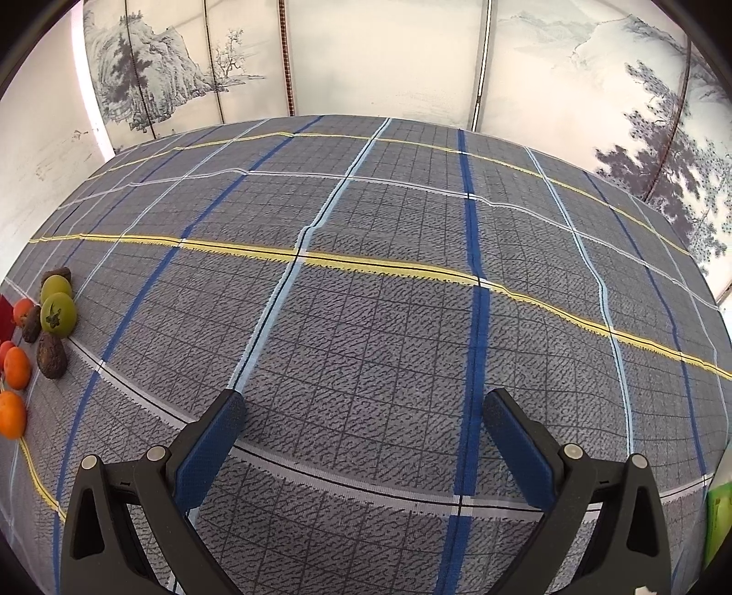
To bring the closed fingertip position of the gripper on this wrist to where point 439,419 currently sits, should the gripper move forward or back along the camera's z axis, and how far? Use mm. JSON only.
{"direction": "back", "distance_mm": 21}

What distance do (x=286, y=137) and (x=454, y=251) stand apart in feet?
0.902

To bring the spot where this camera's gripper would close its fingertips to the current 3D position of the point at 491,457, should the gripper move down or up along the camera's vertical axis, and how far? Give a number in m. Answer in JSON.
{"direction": "down", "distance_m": 0.023}

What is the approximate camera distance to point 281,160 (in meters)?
0.254

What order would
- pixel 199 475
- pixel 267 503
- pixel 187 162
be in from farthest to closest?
pixel 187 162 → pixel 267 503 → pixel 199 475

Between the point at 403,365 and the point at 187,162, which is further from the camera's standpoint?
the point at 187,162

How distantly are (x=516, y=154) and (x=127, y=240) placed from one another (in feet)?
1.500

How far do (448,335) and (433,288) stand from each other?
0.030 m

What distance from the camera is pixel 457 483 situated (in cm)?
9.1

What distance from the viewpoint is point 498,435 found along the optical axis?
89 mm

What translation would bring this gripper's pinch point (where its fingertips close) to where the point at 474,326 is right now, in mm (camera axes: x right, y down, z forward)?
(55, -29, 5)

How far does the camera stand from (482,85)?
1.495ft

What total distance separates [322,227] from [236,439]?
0.457ft

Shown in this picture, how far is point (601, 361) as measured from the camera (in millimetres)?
119

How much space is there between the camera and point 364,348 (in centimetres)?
12.9

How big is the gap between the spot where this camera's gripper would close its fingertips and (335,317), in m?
0.038

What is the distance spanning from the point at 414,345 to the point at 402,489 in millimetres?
65

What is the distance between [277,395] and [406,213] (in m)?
0.147

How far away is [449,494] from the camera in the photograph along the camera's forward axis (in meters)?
0.088

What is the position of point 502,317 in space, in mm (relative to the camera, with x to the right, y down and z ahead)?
(74, 3, 137)

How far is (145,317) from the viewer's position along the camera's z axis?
13.9cm

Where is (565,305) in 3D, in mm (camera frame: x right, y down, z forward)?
(125, -4, 143)

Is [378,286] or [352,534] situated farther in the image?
[378,286]

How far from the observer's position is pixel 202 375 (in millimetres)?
120

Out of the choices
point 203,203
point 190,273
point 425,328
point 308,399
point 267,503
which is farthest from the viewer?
point 203,203

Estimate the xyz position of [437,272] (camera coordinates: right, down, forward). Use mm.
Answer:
(42, -23, 156)

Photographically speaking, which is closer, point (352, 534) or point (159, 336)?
point (352, 534)
